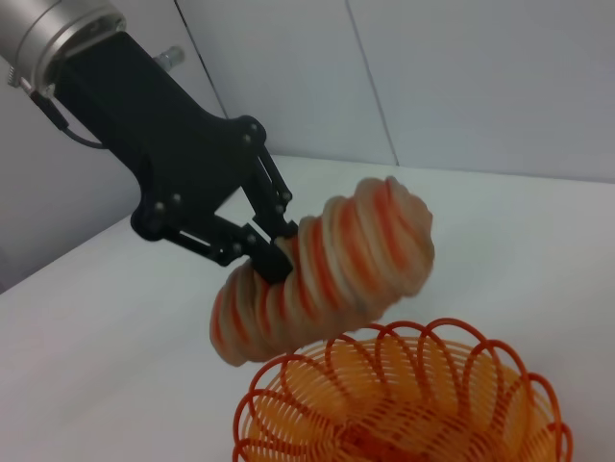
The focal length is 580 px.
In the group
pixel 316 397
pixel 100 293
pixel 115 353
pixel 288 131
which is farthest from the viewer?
pixel 288 131

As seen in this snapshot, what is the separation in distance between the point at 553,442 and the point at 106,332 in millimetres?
461

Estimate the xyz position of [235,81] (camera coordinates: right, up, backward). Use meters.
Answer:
(-0.119, 0.231, -0.893)

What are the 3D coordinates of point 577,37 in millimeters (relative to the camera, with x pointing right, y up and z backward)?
(191, 141, -426)

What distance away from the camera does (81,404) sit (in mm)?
499

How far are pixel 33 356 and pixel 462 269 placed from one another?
1.479ft

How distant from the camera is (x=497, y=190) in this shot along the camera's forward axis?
1.778 ft

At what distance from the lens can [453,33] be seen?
0.511 metres

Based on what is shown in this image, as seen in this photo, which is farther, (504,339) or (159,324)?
(159,324)

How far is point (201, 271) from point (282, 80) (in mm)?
298

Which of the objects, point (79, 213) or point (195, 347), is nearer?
point (195, 347)

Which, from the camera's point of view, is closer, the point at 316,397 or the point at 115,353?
the point at 316,397

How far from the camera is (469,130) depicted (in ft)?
1.847

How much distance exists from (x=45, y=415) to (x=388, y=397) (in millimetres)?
317

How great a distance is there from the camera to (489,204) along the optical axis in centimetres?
52.7

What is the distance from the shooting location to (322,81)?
709mm

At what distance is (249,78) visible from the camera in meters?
0.851

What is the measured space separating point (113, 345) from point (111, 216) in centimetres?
40.7

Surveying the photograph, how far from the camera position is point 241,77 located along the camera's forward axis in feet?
2.848

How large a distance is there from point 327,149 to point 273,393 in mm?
471

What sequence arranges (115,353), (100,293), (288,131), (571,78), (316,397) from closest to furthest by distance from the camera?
(316,397), (571,78), (115,353), (100,293), (288,131)

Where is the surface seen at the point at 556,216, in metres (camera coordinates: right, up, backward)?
(0.195, 0.013, -0.470)

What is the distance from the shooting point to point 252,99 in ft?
2.892
